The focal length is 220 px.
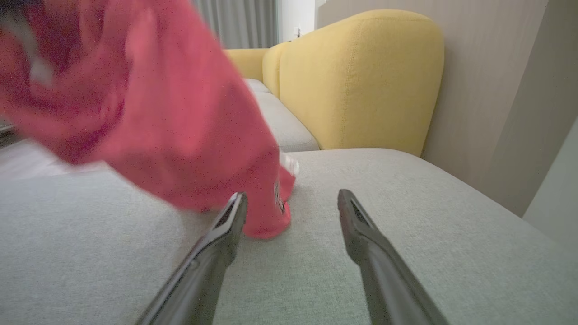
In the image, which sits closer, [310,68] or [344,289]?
[344,289]

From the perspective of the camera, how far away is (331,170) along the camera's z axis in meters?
0.40

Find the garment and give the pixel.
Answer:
[180, 126]

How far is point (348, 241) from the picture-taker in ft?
0.30

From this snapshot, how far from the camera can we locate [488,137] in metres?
0.53

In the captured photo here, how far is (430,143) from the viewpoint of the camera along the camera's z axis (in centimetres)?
68.9

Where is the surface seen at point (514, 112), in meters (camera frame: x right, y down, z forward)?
(0.502, -0.153, 0.476)

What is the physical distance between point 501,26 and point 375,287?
701 millimetres

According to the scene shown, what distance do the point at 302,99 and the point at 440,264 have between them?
2.832 ft

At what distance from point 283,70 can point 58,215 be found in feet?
4.39

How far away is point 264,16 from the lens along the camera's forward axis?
125.18 inches

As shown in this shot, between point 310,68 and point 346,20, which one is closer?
point 346,20

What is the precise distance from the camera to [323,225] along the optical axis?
10.79 inches

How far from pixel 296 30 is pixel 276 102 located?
57.59 inches

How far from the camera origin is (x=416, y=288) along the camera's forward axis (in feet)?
0.20

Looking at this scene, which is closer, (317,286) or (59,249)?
(317,286)

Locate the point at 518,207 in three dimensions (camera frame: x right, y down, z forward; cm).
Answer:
(67.4, 7.8, 63.1)

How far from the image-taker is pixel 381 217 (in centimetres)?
28.8
